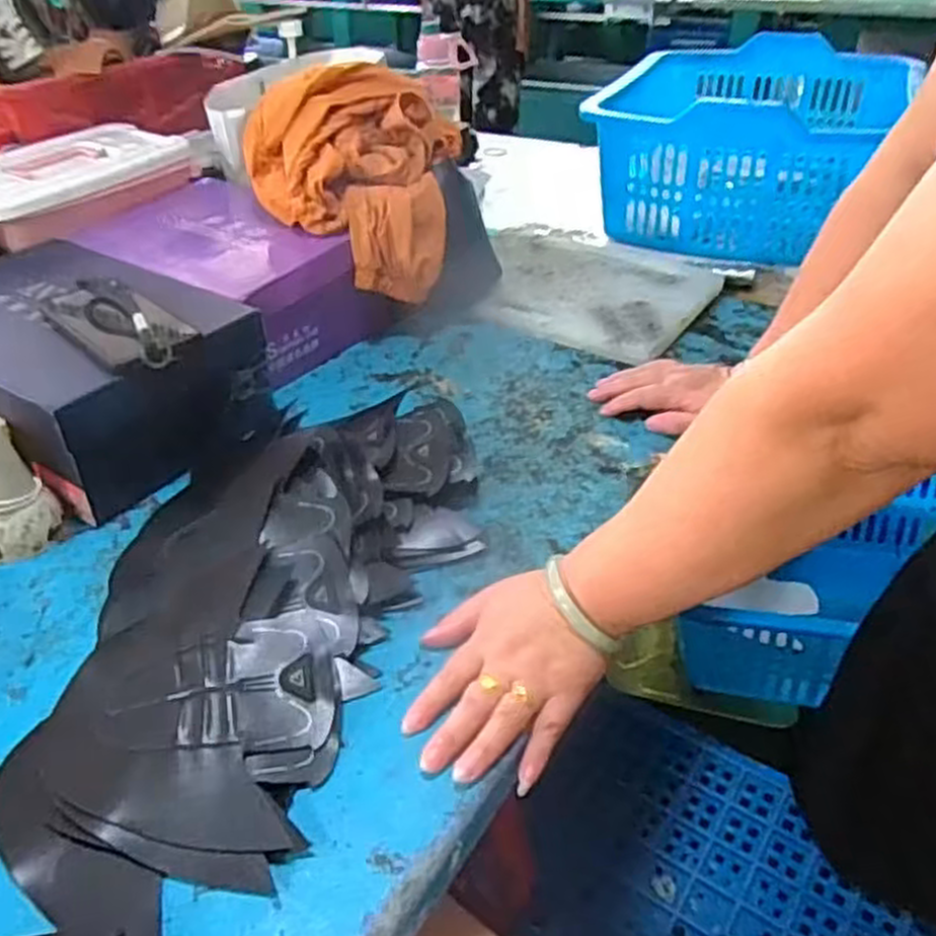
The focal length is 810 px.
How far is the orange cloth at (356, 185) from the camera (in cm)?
85.2
